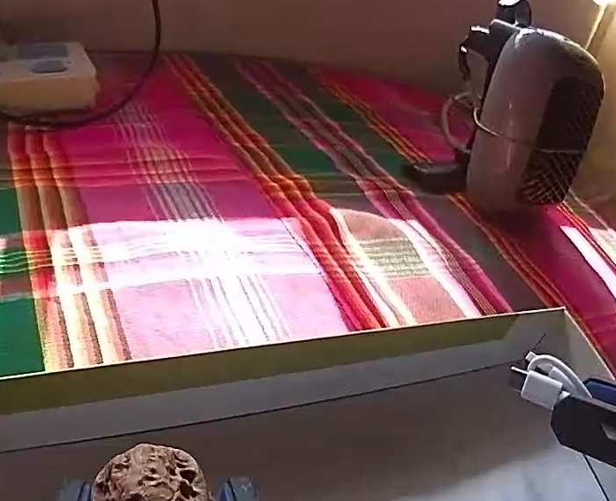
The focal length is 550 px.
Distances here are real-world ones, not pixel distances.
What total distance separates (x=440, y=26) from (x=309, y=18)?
6.42 inches

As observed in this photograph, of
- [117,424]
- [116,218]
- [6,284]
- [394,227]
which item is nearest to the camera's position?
[117,424]

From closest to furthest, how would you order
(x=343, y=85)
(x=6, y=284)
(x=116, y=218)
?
(x=6, y=284), (x=116, y=218), (x=343, y=85)

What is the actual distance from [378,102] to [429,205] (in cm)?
17.6

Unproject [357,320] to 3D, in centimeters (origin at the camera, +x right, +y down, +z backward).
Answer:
(2.2, 2.9, -23.4)

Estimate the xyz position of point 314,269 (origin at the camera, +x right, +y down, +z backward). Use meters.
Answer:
(0.003, 0.008, -0.254)

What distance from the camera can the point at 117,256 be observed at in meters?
0.217

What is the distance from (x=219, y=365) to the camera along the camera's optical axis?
15.1 centimetres

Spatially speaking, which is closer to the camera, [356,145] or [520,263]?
[520,263]

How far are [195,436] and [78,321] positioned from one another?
0.206ft

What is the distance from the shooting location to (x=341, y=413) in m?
0.188

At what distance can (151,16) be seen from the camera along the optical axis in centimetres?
42.4

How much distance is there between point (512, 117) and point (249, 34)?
26.1 centimetres

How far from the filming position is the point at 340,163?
35.5 cm

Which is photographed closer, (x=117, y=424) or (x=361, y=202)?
(x=117, y=424)

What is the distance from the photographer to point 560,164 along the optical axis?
0.356 metres

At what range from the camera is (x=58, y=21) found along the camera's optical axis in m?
0.384

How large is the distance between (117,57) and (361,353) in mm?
346

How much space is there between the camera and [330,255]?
26.7cm

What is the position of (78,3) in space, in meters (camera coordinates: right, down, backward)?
(-0.168, -0.210, -0.384)

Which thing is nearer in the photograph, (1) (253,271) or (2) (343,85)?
(1) (253,271)

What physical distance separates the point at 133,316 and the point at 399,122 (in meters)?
0.335

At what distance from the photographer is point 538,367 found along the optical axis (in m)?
0.191
